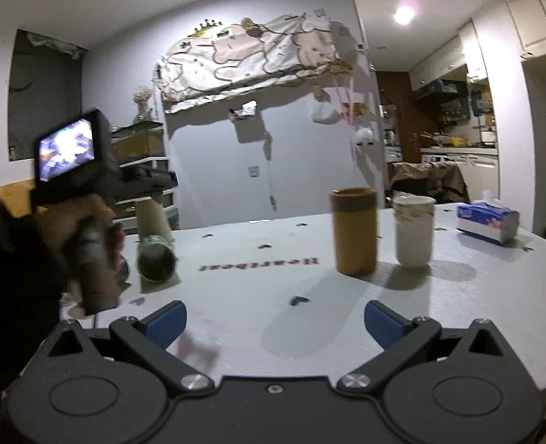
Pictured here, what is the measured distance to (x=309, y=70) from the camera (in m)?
1.191

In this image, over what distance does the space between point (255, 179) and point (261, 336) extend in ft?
3.846

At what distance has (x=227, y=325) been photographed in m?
0.301

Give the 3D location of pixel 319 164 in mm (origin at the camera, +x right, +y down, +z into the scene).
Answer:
(227, -283, 1330)

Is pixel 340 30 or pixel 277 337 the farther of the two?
pixel 340 30

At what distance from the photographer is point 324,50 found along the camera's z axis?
113.2 centimetres

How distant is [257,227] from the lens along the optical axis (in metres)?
0.737

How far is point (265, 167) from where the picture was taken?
1.371 m

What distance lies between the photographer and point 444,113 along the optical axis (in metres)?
2.800

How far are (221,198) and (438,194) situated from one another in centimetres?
113.6

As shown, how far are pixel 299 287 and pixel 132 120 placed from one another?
149.8 centimetres

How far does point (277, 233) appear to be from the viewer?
0.656m

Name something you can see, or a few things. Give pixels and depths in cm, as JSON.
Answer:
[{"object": "tall yellow cup", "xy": [354, 231], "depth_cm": 36.9}, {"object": "white cup", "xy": [413, 231], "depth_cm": 34.8}, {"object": "green cup", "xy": [155, 260], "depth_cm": 45.5}, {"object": "tissue pack", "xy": [487, 221], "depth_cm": 39.1}]

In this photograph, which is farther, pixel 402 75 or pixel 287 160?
pixel 402 75

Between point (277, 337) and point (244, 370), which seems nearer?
point (244, 370)

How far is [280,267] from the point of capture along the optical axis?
1.486ft

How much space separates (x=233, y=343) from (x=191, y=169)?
1.290 m

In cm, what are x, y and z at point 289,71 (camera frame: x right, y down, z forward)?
(8.0, -73.7, 120.4)
